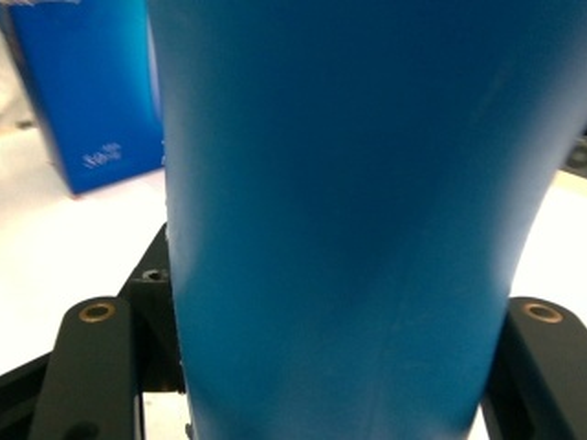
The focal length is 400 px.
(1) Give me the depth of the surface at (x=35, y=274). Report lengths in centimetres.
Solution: 27.1cm
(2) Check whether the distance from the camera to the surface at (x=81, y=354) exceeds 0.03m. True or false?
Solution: true
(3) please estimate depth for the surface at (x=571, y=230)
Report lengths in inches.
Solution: 12.9in
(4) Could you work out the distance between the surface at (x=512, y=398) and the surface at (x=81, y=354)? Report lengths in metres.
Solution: 0.072m
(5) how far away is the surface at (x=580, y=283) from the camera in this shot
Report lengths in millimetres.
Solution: 278mm
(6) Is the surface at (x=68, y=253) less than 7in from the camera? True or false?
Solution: false
